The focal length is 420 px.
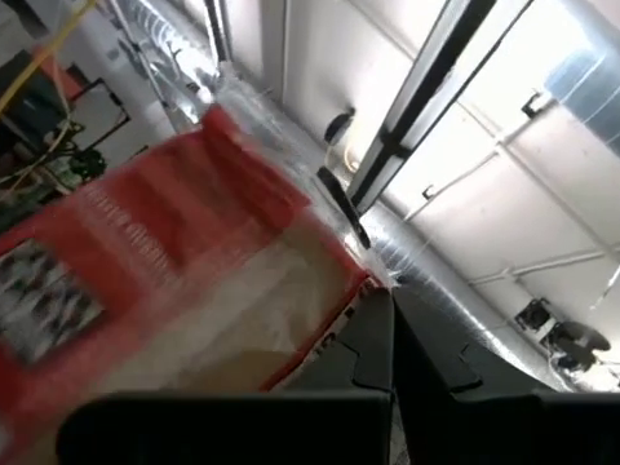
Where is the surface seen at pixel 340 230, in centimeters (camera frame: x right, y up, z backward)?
(0.9, 0.1, -12.2)

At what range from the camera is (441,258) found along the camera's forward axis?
386.4 cm

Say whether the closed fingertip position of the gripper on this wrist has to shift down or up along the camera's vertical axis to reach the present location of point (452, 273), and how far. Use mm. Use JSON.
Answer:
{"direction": "down", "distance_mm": 365}

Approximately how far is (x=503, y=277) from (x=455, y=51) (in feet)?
8.700

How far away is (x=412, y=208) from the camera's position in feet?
12.276

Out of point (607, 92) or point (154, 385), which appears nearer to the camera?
point (154, 385)

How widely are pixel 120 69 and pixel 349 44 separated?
10.396ft

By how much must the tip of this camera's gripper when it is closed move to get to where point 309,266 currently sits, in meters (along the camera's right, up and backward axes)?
(-0.020, 0.010, -0.013)

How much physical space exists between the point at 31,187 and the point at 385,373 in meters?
4.804

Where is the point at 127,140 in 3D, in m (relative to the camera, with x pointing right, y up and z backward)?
(-2.024, 1.028, -4.860)

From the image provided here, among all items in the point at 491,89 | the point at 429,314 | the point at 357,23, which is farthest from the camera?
the point at 357,23

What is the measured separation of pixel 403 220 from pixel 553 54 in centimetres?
250.7

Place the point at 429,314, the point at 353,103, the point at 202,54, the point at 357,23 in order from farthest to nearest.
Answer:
the point at 202,54 > the point at 353,103 > the point at 357,23 > the point at 429,314

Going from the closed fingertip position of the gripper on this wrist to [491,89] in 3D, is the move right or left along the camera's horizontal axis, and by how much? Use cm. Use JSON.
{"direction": "right", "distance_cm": 100.8}

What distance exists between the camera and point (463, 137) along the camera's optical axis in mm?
2691

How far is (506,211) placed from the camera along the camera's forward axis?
2.877 metres

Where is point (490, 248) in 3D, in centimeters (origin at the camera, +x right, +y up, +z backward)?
(148.8, -13.4, -332.7)

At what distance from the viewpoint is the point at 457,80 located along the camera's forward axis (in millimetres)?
1419

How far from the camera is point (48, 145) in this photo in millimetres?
3942

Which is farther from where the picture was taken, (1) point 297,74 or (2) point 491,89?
(1) point 297,74

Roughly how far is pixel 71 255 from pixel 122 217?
0.017 metres

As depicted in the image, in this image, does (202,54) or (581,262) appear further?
(202,54)

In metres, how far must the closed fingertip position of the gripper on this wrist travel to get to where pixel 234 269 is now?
0.046

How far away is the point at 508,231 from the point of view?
9.923 feet

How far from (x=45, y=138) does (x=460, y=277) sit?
156.37 inches

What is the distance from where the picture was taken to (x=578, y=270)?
9.111 feet

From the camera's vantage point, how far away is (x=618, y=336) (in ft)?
9.542
